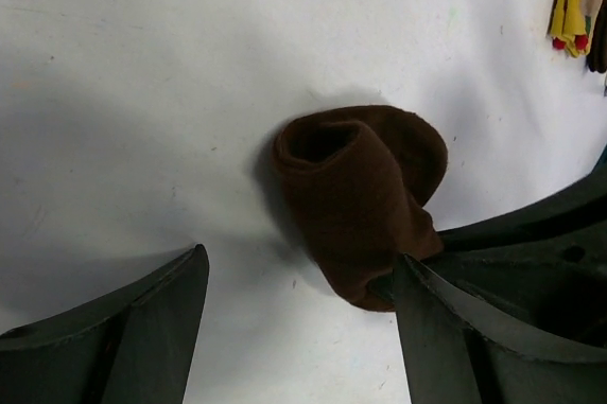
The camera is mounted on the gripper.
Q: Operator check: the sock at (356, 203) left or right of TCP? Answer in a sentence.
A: Relative to the end effector, the sock at (356, 203) falls on the right.
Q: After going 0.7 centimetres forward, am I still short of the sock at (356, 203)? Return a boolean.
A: true
